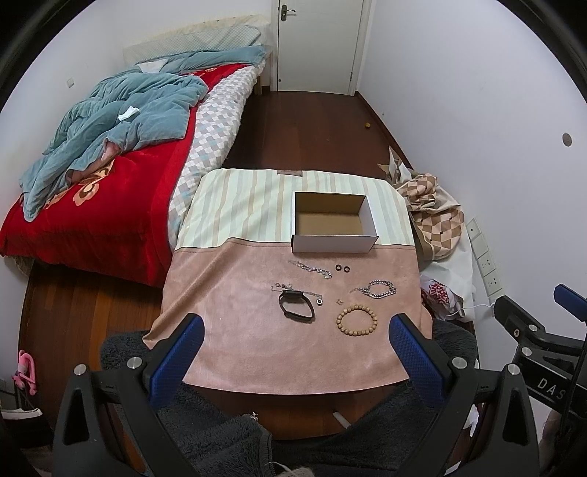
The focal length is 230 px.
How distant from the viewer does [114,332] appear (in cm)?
73.8

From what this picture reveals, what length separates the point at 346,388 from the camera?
1.156 ft

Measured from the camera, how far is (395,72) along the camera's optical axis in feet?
3.896

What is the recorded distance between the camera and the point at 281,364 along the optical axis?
0.374 metres

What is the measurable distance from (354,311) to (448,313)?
0.639 m

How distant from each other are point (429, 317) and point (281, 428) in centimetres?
63.0

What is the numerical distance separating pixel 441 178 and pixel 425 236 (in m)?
0.460

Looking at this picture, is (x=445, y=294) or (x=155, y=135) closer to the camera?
(x=155, y=135)

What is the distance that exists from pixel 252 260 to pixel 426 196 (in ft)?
2.640

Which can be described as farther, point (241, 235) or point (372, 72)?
point (372, 72)

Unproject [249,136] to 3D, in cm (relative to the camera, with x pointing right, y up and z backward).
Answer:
(-33.1, 82.0, -147.6)

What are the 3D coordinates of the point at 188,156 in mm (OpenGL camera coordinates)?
(-339, 294, -615)

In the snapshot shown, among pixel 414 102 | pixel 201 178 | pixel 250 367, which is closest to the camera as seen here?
pixel 250 367

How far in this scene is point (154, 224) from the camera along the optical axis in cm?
48.8

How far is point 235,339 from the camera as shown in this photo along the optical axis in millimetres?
391

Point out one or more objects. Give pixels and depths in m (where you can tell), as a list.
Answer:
- cloth-covered table [235,330]: 0.400 m
- bed [110,183]: 0.516 m
- empty white cardboard box [335,244]: 0.466 m
- thick silver chain bracelet [378,288]
- white door [314,44]
- thin silver chain [311,269]

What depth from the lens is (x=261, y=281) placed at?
0.454 meters

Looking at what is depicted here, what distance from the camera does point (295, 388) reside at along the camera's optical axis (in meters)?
0.351
